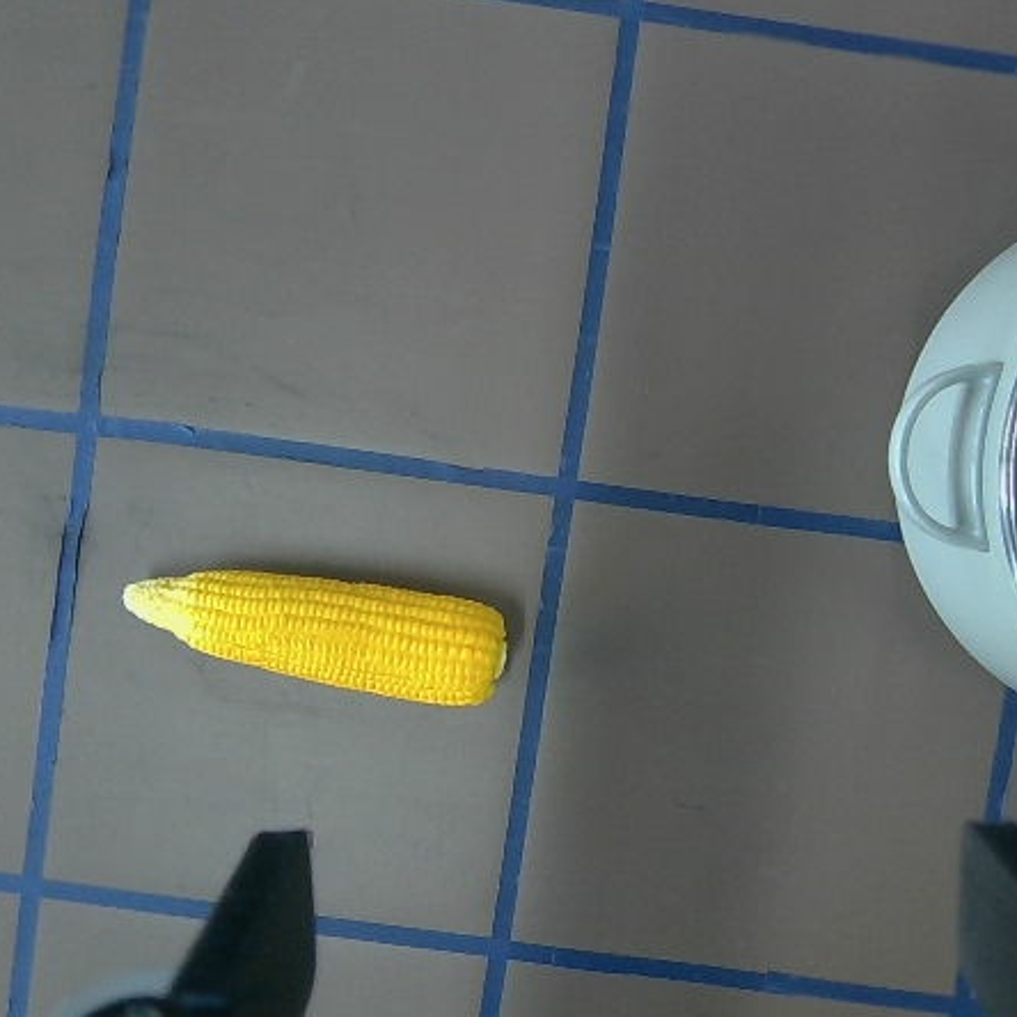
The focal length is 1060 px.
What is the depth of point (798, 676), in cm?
53.6
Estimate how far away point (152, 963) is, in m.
0.540
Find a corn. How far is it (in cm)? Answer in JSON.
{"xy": [383, 640], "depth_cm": 48.9}
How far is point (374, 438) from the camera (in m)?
0.530
